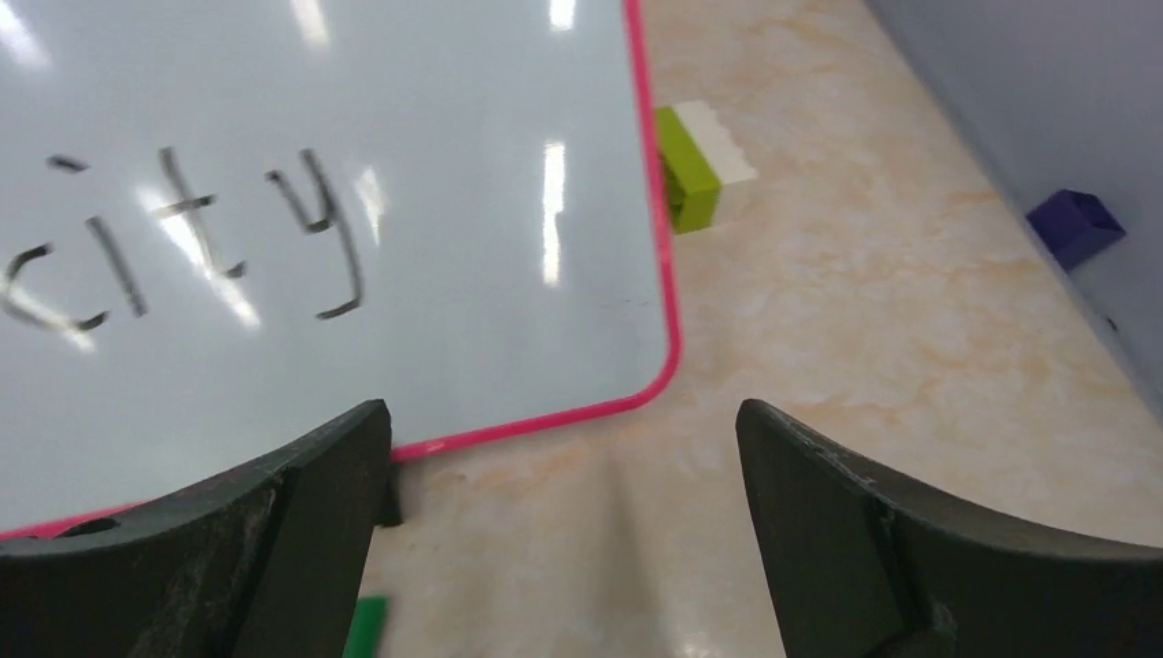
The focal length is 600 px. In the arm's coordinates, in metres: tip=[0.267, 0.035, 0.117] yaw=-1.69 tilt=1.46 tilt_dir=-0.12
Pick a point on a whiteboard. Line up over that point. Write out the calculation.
Whiteboard: pixel (328, 188)
Spot straight below the gripper: (568, 531)
Error right in the picture ≈ -0.081 m
Error up in the picture ≈ 0.085 m
Picture right, in the arm's axes = (cos(yaw), sin(yaw)) = (cos(-1.69), sin(-1.69)) = (-0.119, -0.993)
Picture up, in the arm's axes = (-sin(yaw), cos(yaw)) = (0.993, -0.119)
Move = error right · picture right + error up · picture up = -0.081 · (-0.119, -0.993) + 0.085 · (0.993, -0.119) = (0.094, 0.070) m
Goal = tip + move = (0.267, 0.035) + (0.094, 0.070) = (0.361, 0.105) m
Distance to move = √(0.094² + 0.070²) = 0.117 m
Lined up before the move (within 0.02 m)? 0.117 ≥ 0.02, so no
